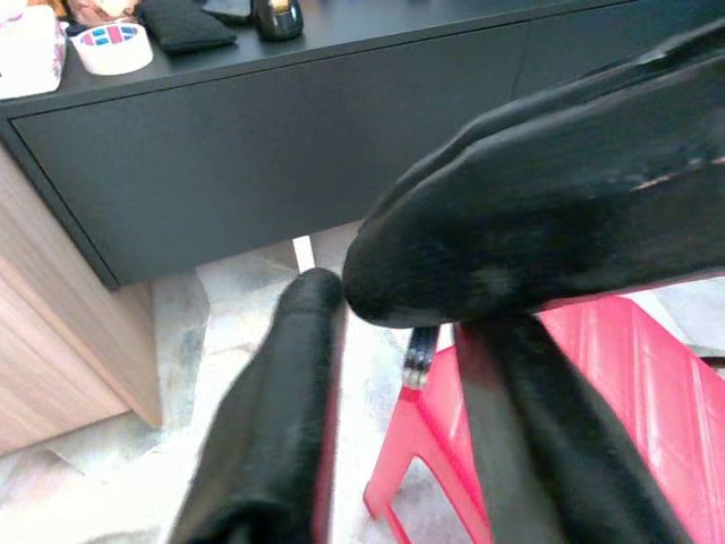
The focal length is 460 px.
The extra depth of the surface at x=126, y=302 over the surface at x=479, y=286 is 81.0 cm.
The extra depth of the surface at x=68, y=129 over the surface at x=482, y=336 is 53.9 cm.
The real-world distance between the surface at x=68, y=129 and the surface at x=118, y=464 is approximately 58.6 cm.
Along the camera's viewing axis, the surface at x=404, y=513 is 75.0 cm out.
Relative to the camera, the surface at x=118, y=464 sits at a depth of 82.9 cm.
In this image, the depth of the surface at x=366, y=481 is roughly 78.7 cm.
